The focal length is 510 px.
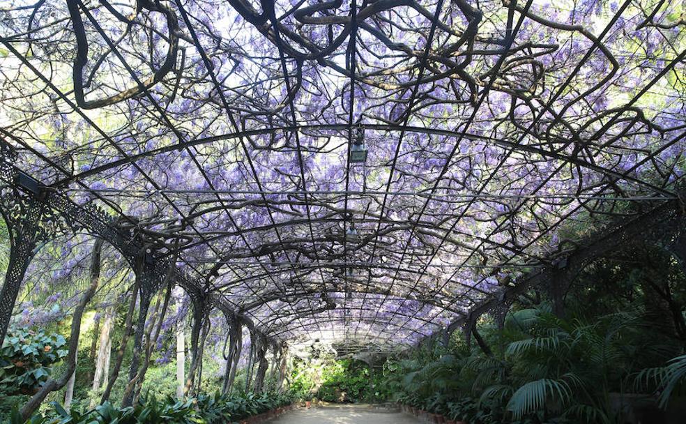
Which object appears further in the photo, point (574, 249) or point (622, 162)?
point (574, 249)

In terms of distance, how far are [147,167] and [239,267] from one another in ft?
11.1

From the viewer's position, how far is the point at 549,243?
798cm

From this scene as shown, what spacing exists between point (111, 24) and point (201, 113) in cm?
120

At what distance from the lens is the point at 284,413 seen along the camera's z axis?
16.8 m

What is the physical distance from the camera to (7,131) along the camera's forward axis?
4.71 meters

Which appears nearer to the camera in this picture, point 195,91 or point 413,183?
point 195,91

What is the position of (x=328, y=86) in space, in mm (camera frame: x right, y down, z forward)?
(-154, -1284, 5215)

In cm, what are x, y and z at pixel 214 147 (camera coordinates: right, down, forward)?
(-158, -79, 626)

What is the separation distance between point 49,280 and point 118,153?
176 inches

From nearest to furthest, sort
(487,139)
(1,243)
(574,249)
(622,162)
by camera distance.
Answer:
(487,139) → (622,162) → (574,249) → (1,243)

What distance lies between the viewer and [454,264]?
9727 millimetres

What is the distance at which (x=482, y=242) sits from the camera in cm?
843

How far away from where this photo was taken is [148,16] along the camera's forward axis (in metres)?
4.01

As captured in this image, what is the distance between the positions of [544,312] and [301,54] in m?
4.40

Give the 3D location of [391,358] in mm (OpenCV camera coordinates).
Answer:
(2384, 7222, 25016)

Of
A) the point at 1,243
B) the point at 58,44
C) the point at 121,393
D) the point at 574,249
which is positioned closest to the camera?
the point at 58,44

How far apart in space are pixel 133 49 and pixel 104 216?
2.61 metres

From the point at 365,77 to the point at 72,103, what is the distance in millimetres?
2523

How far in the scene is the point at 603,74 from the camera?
16.7 ft

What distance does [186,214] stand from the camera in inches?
294

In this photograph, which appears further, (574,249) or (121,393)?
(121,393)

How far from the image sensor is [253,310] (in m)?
13.6
